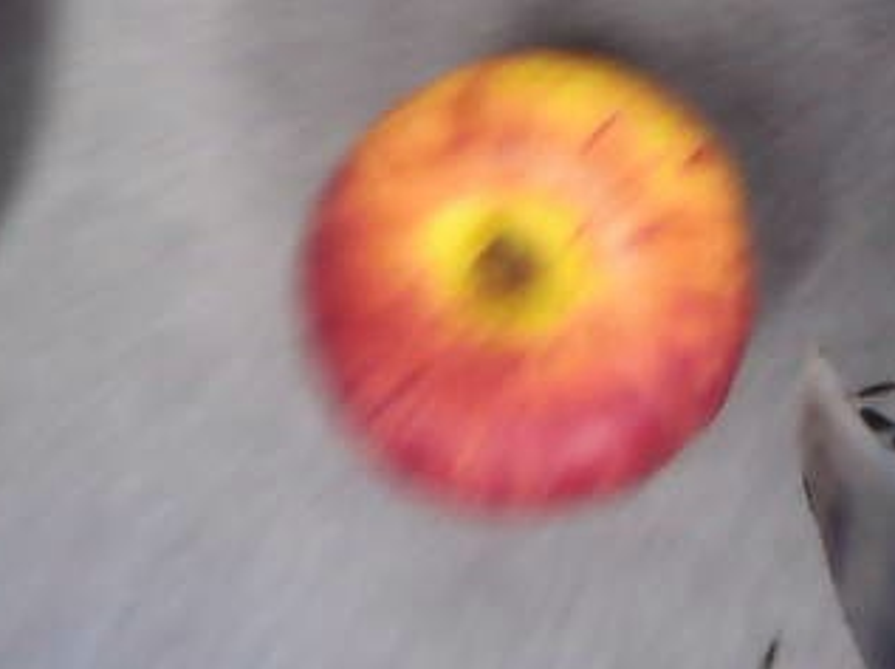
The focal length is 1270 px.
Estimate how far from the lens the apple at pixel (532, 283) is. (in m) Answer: roughly 0.184 metres
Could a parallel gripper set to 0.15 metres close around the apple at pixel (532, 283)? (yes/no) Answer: yes
